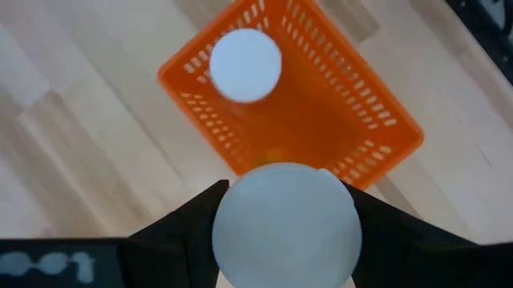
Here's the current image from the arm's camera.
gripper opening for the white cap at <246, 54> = 44 mm
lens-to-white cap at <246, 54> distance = 160 mm
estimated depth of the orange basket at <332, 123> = 226 mm
